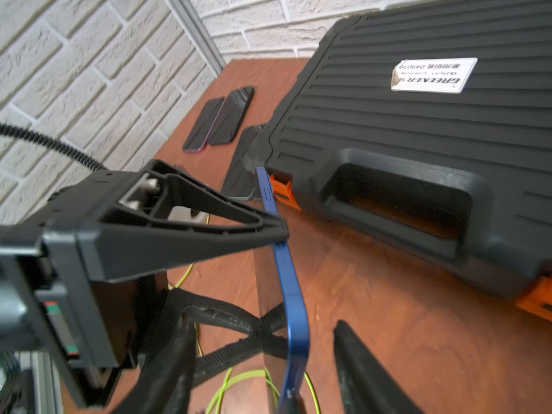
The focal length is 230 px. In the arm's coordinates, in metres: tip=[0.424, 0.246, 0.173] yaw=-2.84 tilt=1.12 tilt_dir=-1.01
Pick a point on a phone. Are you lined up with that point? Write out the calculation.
Phone: pixel (285, 273)
Where the gripper would land if lowered straight down: (325, 349)
Gap right in the image ≈ 0.010 m, ignoring height (the point only appears left of the landing spot because of the viewpoint)
Gap up in the image ≈ 0.022 m
Image right, in the arm's axes = (cos(yaw), sin(yaw)) = (cos(-2.84), sin(-2.84)) = (-0.955, -0.297)
Image up, in the arm's axes = (-sin(yaw), cos(yaw)) = (0.297, -0.955)
Move = gap right * image right + gap up * image up = 0.010 * (-0.955, -0.297) + 0.022 * (0.297, -0.955) = (-0.003, -0.024) m
Target = tip + move = (0.424, 0.246) + (-0.003, -0.024) = (0.421, 0.222) m
Distance to move = sqrt((-0.003)^2 + (-0.024)^2) = 0.024 m
Lined up (within 0.02 m)? 0.024 >= 0.02, so no
